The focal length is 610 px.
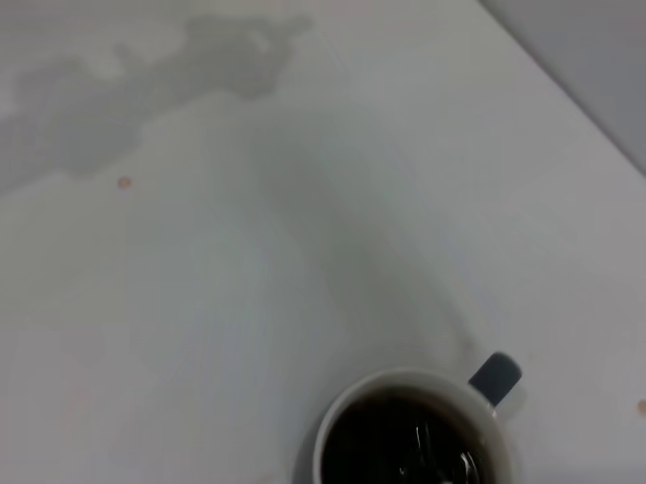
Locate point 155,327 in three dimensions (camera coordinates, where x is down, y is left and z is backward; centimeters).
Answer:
(4.7, 9.8, -34.5)

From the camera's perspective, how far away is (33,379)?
1.066ft

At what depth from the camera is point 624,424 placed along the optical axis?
338 millimetres

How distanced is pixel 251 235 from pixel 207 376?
9.3 cm

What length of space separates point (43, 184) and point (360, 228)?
20.1cm

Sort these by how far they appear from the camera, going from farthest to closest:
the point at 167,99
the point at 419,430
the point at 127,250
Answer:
the point at 167,99, the point at 127,250, the point at 419,430

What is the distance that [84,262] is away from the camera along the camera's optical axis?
1.186ft

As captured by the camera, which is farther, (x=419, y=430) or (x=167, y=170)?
(x=167, y=170)

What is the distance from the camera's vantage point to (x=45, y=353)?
332mm

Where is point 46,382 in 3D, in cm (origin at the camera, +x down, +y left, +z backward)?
(7.3, 14.9, -32.4)

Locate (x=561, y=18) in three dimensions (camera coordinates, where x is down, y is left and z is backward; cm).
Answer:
(-16.2, -16.7, -44.5)

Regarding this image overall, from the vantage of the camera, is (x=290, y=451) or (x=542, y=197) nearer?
(x=290, y=451)

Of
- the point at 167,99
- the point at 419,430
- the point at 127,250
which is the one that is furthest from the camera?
the point at 167,99

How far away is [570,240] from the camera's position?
0.397m

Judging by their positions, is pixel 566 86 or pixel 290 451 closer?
pixel 290 451

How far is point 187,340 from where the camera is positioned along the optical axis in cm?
34.2

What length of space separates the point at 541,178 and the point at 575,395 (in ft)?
0.496

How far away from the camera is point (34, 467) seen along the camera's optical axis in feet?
0.994

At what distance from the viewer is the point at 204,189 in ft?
1.297

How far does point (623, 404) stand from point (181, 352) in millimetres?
247

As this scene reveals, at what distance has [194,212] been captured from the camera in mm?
386

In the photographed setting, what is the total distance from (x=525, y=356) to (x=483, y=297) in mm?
41

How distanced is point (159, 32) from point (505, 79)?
10.37 inches
